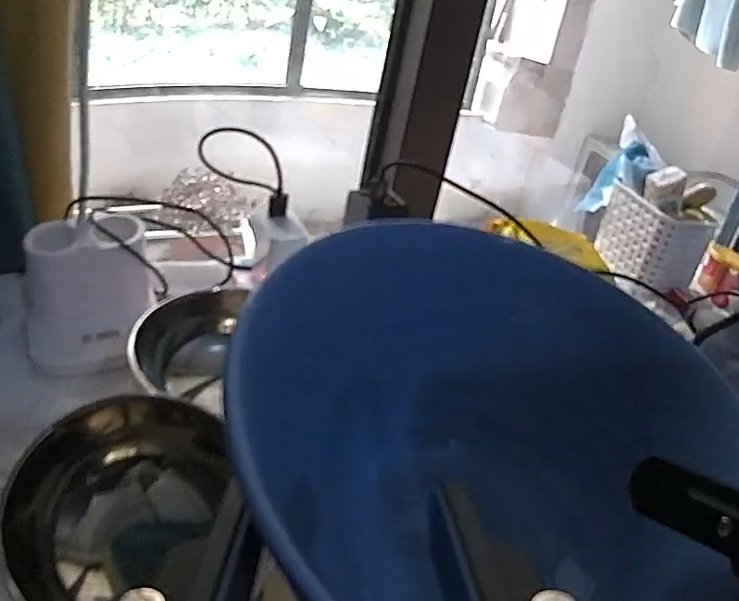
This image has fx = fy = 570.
Query: Okay, the point at column 684, row 575 versus the point at column 21, row 461: which one's closer to the camera?
Result: the point at column 684, row 575
Query: What is the depth value of the point at column 649, row 35?
Result: 1606 mm
Query: How much greater is the camera distance to the point at column 98, row 510 than to the point at column 311, row 413?
Result: 59 mm
Query: Distance of the point at column 117, row 416 from the lens?
Result: 228 mm
Query: Estimate the distance from the camera to the point at column 138, row 494.
Result: 216 mm
